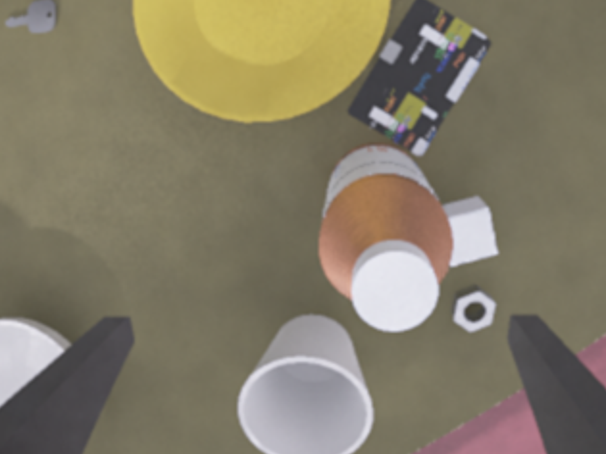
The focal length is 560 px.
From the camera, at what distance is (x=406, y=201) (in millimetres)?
221

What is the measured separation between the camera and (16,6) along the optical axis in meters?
0.331

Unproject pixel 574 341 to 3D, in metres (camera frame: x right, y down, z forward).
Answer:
(0.198, 0.082, 0.366)

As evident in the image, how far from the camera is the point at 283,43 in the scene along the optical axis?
1.060 ft

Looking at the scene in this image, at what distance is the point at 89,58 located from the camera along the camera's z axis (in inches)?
13.32

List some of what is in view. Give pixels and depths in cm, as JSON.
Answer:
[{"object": "plate", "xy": [247, 25], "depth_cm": 32.2}, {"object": "key", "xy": [37, 16], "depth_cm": 32.9}, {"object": "bottle", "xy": [385, 224], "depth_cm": 21.1}, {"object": "nut", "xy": [472, 318], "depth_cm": 36.0}, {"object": "cup", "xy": [306, 395], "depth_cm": 37.5}, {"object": "card", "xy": [420, 75], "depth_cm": 32.5}]

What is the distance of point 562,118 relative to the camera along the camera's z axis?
32.3 centimetres

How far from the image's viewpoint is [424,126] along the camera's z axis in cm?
33.3

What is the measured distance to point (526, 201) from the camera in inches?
13.42

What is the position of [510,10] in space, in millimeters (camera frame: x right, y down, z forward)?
(124, -135, 308)

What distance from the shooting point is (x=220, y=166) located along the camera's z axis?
35.2 centimetres
